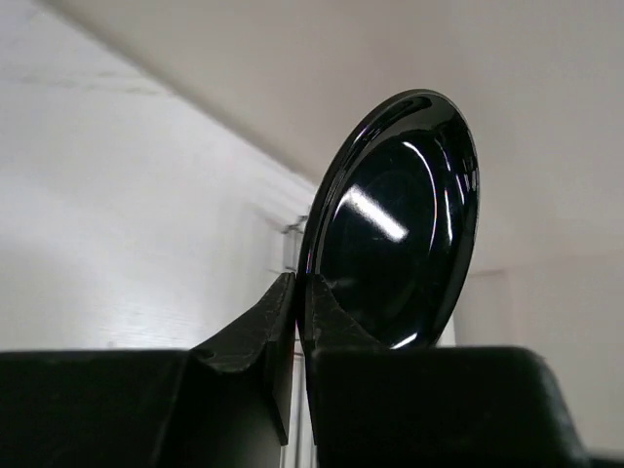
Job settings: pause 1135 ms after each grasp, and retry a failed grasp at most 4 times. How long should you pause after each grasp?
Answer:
1135 ms
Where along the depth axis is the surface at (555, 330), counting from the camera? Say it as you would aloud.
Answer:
eight hundred ninety millimetres
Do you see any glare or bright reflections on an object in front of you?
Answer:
Yes, there are.
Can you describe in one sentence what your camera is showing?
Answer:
A shiny black plate is held at its edge between dark gripper fingers, with a pale, blurry background behind it.
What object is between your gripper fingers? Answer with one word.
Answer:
Plate
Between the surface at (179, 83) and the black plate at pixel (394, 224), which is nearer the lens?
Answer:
the black plate at pixel (394, 224)
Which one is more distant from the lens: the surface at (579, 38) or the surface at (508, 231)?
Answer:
the surface at (508, 231)
